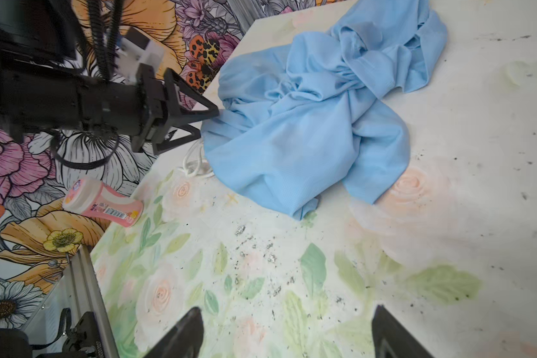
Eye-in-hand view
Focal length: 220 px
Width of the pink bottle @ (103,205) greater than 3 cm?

Yes.

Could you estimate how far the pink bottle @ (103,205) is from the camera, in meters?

~0.397 m.

